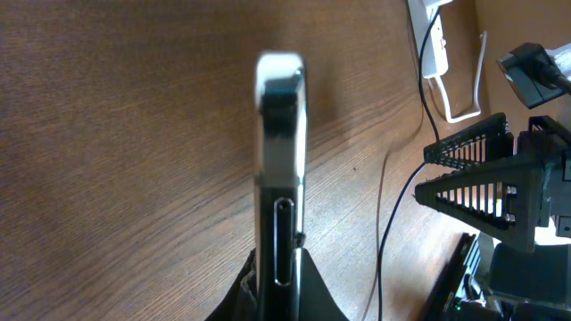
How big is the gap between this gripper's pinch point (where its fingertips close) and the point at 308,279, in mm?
25

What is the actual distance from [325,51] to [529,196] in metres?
0.220

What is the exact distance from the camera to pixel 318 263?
290 millimetres

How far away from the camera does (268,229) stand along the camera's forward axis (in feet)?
0.222

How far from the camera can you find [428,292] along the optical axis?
0.469 meters

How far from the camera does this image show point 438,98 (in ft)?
1.714

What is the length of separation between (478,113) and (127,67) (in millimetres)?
752

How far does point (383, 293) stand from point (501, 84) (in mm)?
654

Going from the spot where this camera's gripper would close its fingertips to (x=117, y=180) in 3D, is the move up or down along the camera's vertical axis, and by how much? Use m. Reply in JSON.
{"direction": "up", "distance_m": 0.022}

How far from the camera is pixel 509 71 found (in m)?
0.207

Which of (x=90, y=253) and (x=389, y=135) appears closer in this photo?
(x=90, y=253)

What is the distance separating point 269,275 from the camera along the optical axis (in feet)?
0.229

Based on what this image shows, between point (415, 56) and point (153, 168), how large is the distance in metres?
0.436

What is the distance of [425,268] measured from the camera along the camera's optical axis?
1.511 feet

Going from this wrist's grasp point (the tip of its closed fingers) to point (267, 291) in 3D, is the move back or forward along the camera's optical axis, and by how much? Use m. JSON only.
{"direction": "back", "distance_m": 0.025}

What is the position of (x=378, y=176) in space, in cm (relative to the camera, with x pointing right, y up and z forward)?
(11.9, -2.0, 37.1)

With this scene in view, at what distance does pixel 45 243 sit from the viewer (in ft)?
0.485

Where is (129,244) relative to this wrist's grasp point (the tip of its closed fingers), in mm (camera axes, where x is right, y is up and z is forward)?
(-94, -17, 79)

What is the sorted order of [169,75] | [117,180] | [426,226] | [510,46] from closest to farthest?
[117,180] → [169,75] → [426,226] → [510,46]

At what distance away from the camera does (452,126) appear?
570 millimetres

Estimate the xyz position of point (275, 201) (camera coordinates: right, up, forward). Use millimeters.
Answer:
(-2, -9, 66)

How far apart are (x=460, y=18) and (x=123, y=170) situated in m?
0.744

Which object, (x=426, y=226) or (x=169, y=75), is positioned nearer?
(x=169, y=75)

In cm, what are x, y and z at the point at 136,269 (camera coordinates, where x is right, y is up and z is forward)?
(-9.2, -6.7, 17.6)

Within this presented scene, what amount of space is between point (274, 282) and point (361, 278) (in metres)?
0.305

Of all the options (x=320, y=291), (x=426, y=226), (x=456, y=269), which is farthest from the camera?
(x=456, y=269)

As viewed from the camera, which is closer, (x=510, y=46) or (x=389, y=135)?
(x=389, y=135)
